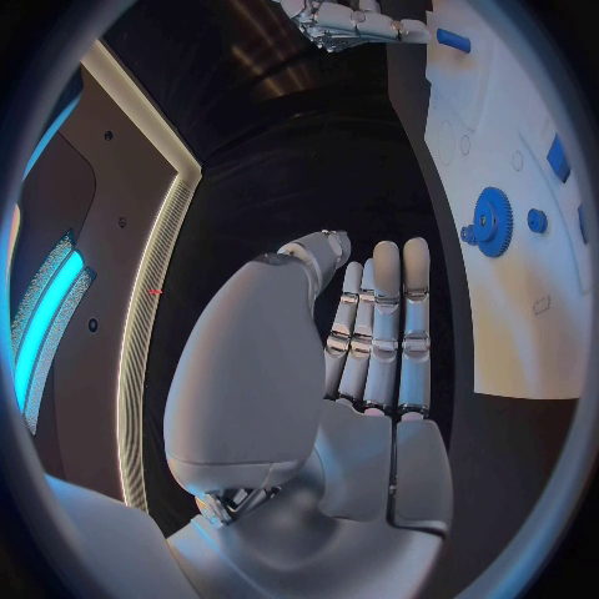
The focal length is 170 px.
> i need the depth for the spot at pixel (171, 327)
967 mm
> Depth estimate for the spot at pixel (232, 195), please.
991 mm
> Distance of the spot at pixel (330, 122) from camera < 600 mm? Reply YES or NO.
NO
> Is the spot at pixel (438, 251) further away from the camera than the spot at pixel (171, 169)? Reply YES or NO.
NO
> Taking 1000 mm as the threshold, is the spot at pixel (401, 212) beyond it from the camera? Reply YES or NO.
NO
> In this picture, how far from the camera is the spot at pixel (171, 165)?
1127 mm
> how far between the spot at pixel (330, 122) and the spot at pixel (232, 195)
732 mm
> Let me check the distance from the spot at pixel (171, 327) to the spot at pixel (171, 165).
1232 mm
